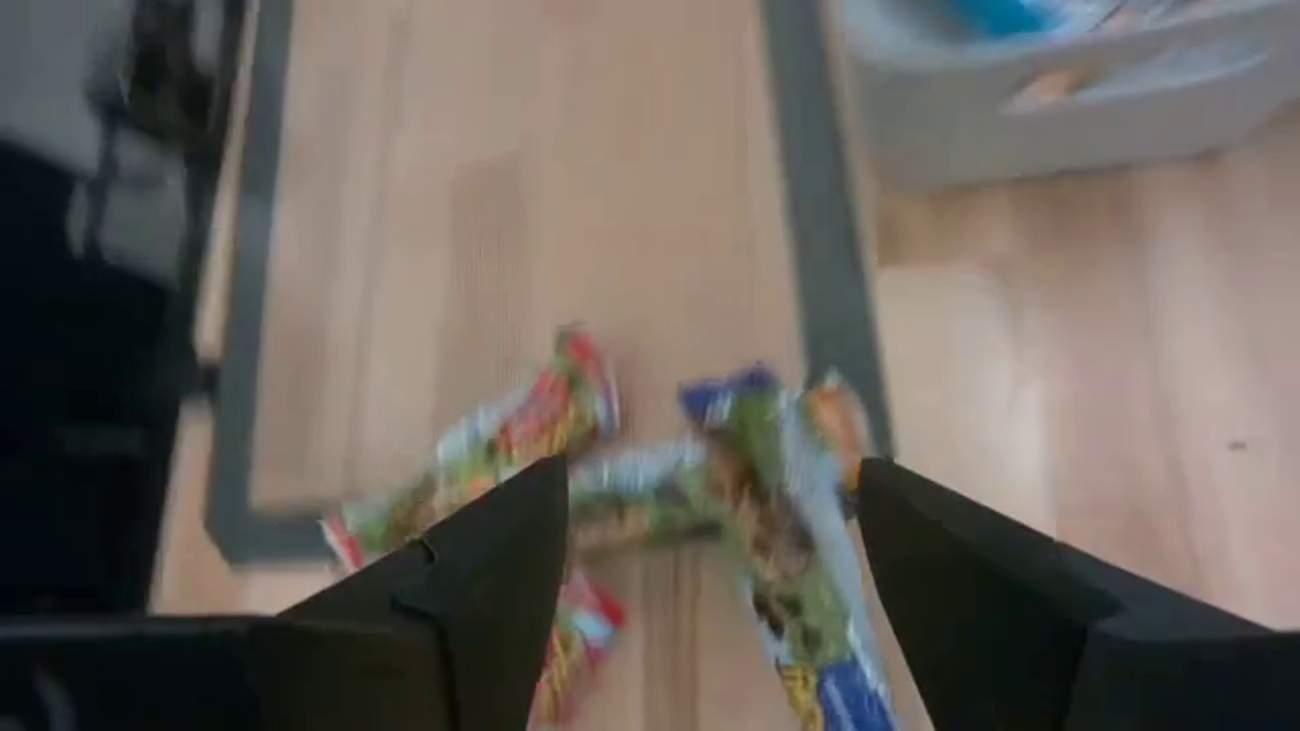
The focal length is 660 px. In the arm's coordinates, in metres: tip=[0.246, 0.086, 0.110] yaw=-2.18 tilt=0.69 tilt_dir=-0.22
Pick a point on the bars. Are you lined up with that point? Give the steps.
Bars: pixel (785, 561)
Going straight down, the gripper lands at: (782, 511)
Gap right in the image: about -0.001 m
Gap up in the image: about -0.014 m
Image right, in the arm's axes = (cos(yaw), sin(yaw)) = (cos(-2.18), sin(-2.18)) = (-0.572, -0.820)
Image up, in the arm's axes = (-sin(yaw), cos(yaw)) = (0.820, -0.572)
Move = gap right * image right + gap up * image up = -0.001 * (-0.572, -0.820) + (-0.014) * (0.820, -0.572) = (-0.011, 0.009) m
New position = tip + move = (0.246, 0.086) + (-0.011, 0.009) = (0.235, 0.095) m
Distance to move = sqrt((-0.011)^2 + 0.009^2) = 0.014 m
Lined up (within 0.02 m)? 0.014 < 0.02, so yes
